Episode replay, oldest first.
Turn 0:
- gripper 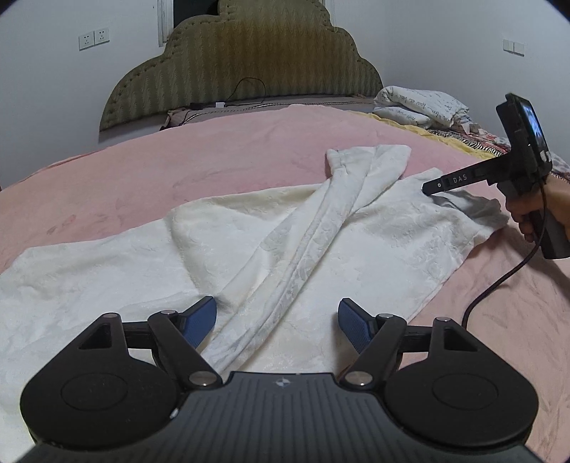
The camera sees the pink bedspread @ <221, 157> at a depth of 0.39 m.
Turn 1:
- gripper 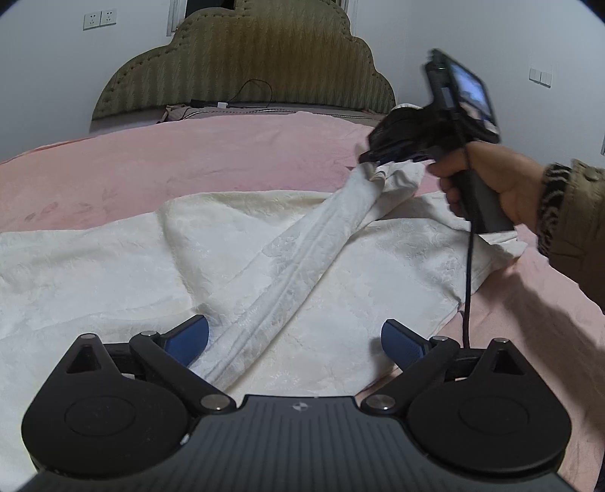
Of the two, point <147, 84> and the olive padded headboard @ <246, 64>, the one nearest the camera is point <147, 84>.
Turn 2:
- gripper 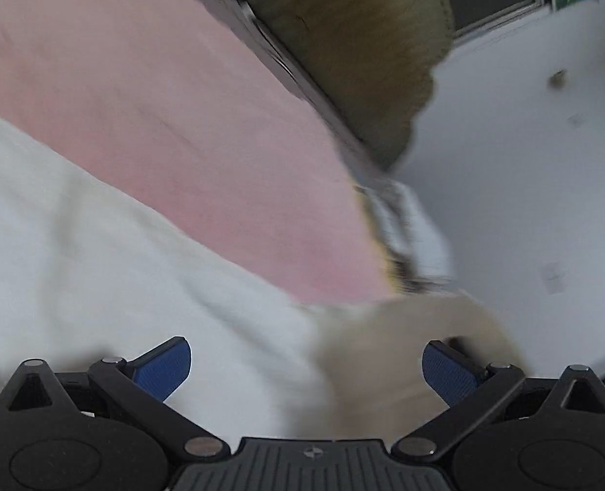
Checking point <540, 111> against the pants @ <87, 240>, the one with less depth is the pants @ <87, 240>.
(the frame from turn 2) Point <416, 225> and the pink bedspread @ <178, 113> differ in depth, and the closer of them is the pink bedspread @ <178, 113>.
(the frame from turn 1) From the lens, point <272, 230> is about 0.22 m away.
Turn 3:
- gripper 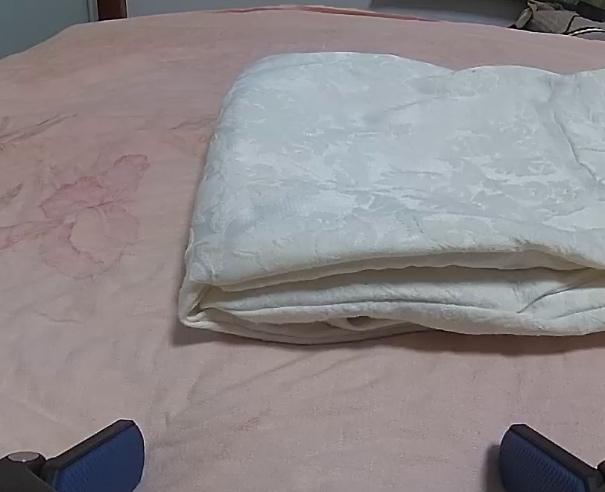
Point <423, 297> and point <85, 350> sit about 0.10 m from each other.
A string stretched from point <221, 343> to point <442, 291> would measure 0.06 m.
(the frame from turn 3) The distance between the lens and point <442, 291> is 0.14 m.
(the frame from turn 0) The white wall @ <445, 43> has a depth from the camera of 1.20 m.
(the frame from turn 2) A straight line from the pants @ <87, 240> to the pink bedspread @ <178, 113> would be 0.19 m long.
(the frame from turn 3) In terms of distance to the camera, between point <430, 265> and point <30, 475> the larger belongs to point <430, 265>.
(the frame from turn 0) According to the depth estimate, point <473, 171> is 0.23 m from the camera.
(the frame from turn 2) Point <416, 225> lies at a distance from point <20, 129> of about 1.06 m.
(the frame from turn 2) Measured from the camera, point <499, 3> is 1.38 m away.
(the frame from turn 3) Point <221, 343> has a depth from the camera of 0.15 m.
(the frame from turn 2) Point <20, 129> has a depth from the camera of 0.15 m.
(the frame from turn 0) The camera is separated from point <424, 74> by 1.48 m.
